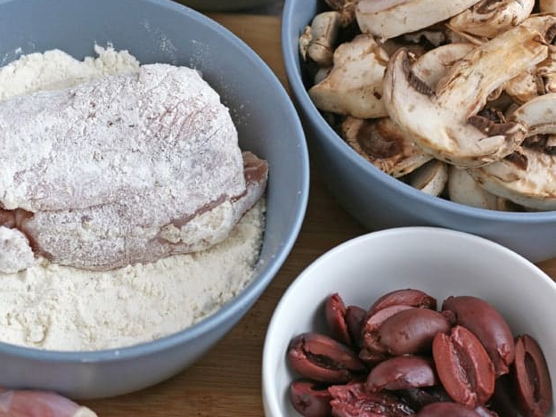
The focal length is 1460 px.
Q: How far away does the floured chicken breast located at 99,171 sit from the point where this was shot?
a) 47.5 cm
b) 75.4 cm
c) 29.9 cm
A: a
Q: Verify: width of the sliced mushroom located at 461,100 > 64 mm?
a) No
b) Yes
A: a
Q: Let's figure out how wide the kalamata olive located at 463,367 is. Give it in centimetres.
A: 1.6 cm
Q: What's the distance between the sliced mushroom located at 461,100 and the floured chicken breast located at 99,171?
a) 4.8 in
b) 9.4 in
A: a
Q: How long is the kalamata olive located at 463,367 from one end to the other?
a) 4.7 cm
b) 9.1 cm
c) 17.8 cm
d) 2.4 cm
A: d
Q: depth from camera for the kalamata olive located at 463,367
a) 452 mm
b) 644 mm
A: a
